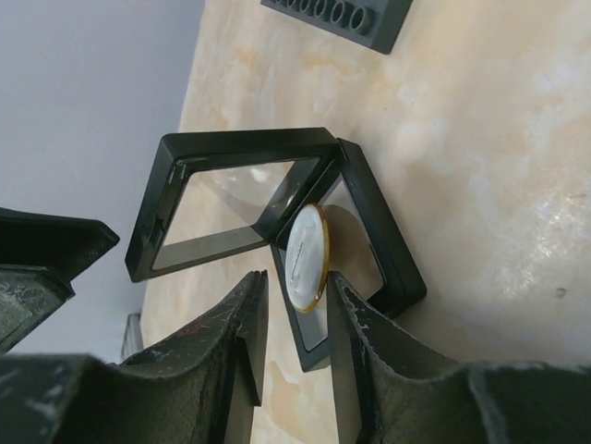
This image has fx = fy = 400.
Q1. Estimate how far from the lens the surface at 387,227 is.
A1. 5.4 inches.

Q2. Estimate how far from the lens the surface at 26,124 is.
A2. 16.8 inches.

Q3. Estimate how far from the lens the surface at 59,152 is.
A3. 17.9 inches.

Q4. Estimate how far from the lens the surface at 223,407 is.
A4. 2.6 inches.

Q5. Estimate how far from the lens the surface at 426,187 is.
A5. 5.1 inches.

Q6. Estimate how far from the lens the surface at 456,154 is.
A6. 4.7 inches.

